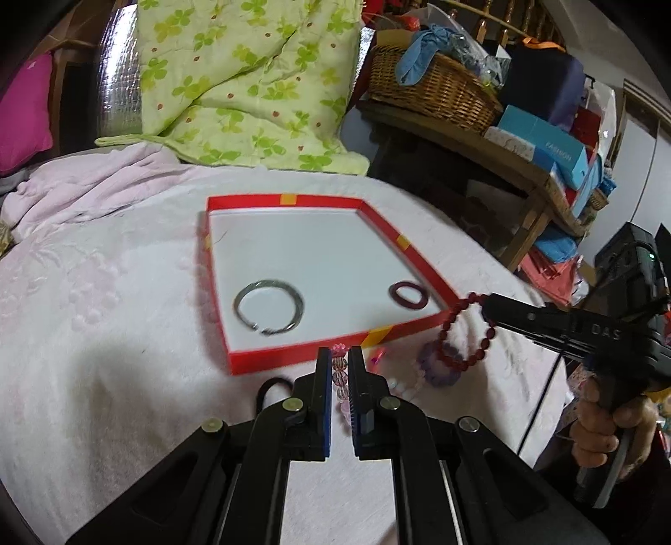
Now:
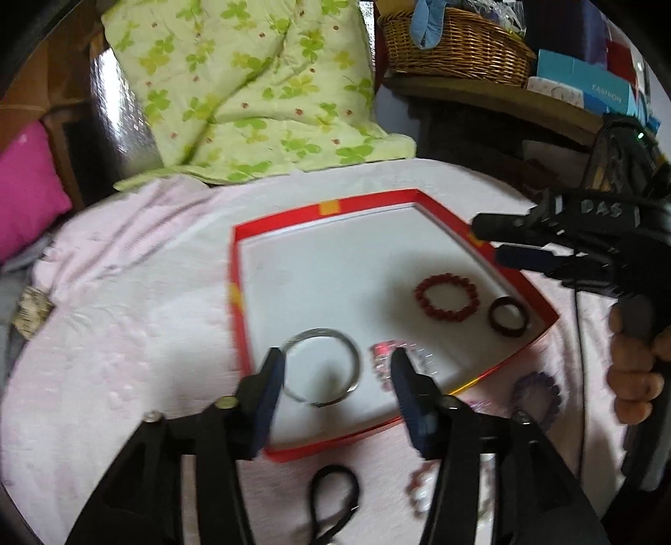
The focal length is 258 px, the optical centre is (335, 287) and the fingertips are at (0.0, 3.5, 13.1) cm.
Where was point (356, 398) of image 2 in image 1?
[297, 331]
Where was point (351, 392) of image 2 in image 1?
[293, 326]
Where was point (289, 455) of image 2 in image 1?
[240, 358]
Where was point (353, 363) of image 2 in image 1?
[296, 307]
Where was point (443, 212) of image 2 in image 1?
[380, 221]
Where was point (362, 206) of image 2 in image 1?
[315, 204]
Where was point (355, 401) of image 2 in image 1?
[296, 333]
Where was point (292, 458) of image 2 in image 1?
[242, 361]
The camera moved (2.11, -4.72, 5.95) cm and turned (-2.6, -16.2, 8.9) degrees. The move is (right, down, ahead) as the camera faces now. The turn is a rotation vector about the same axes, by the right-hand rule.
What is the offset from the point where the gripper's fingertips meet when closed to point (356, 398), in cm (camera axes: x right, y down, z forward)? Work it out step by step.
Match in image 1: (297, 331)
Lens distortion: too large to triangulate
Depth ≈ 16.6 cm
Right of the camera ≈ 1.5 cm
Down from the camera ≈ 7.6 cm
From the fingertips = (right, down, depth) − fingertips = (1.5, 7.6, 16.6) − (0.0, 3.5, 13.1) = (1.5, 4.1, 3.5) cm
Would closing now pinch that exact spot? no
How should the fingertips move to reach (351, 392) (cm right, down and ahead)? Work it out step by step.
Match in image 1: (293, 326)
Lens distortion: small
With the camera's turn undone = (293, 326) rotated by (2.6, 16.2, -8.9) degrees = (372, 314)
Parallax in y = 314 − 392 = -78 px
Pixels from centre = 314 − 287 = 27 px
Depth = (focal length × move down − pixels from centre × move ahead) ÷ parallax = (258 × (-4.72) − 27 × 5.95) ÷ (-78) = (-1217.76 − 160.65) ÷ (-78) = -1378.41 ÷ (-78) = 17.7 cm
Right of the camera ≈ 1.2 cm
Down from the camera ≈ 7.6 cm
From the fingertips = (right, down, depth) − fingertips = (1.2, 7.6, 17.7) − (0.0, 3.5, 13.1) = (1.2, 4.1, 4.6) cm
Would closing now pinch that exact spot? no
